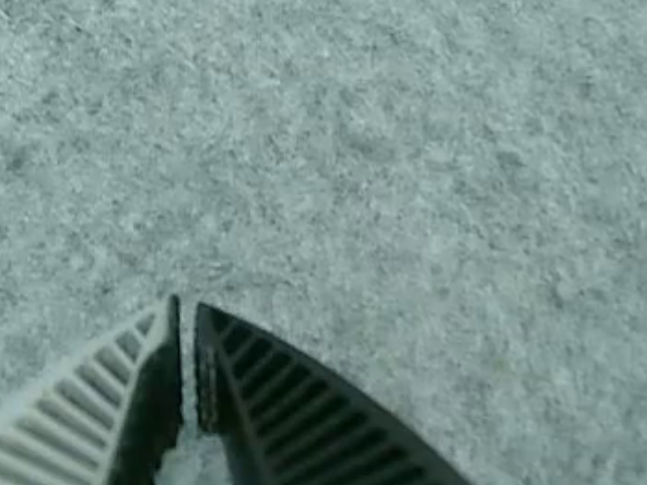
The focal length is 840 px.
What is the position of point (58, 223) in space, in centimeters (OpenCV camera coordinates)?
(-4.5, -0.3, 14.0)

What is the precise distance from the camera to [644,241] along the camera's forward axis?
0.670 feet

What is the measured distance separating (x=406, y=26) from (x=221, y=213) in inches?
2.38

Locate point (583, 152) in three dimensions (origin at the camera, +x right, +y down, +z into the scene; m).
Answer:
(0.059, -0.021, 0.198)

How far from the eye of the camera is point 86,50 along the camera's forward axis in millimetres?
147

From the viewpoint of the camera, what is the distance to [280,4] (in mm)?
167

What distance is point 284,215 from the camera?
6.31 inches

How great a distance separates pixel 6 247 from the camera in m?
0.135

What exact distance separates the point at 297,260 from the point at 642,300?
88 mm

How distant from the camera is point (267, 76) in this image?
163 millimetres

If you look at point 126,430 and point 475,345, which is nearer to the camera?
point 126,430

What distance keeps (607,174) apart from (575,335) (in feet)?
0.130

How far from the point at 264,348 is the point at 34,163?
54 millimetres

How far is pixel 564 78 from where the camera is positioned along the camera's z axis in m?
0.198

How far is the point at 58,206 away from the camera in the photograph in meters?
0.140

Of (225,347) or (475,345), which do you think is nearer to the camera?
(225,347)

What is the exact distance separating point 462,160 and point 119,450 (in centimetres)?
10.9

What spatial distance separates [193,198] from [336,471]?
73 millimetres

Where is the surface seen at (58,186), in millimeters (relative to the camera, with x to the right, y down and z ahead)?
(-45, -10, 141)

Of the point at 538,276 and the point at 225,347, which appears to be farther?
the point at 538,276

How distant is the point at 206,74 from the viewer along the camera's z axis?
0.157 m
